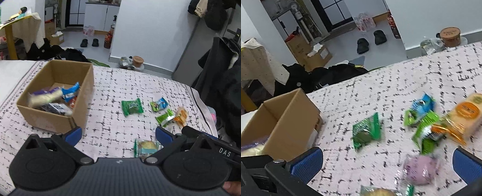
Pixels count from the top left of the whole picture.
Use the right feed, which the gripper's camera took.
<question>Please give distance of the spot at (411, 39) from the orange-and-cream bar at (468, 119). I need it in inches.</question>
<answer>50.1 inches or so.</answer>
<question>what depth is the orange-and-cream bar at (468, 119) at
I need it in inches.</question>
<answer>Approximately 8.8 inches.</answer>
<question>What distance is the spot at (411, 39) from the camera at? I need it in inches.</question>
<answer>The camera is 54.8 inches from the spot at (411, 39).</answer>
